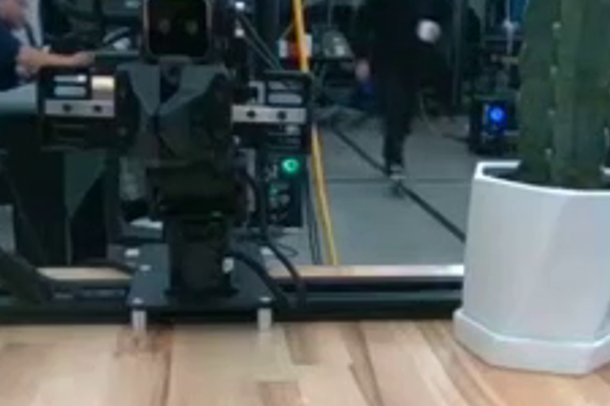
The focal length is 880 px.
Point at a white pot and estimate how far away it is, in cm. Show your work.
Pixel: (557, 236)
Edges: (543, 369), (565, 192)
Size in pixels = sqrt((565 - 543)**2 + (369 - 192)**2) = 178 px
Physical size ~ 13.4 cm
Depth = focal length * physical size / size in pixels = 880 * 13.4 / 178 = 66.2 cm
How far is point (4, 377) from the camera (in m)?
0.65
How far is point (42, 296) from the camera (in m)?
0.77
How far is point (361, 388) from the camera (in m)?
0.63
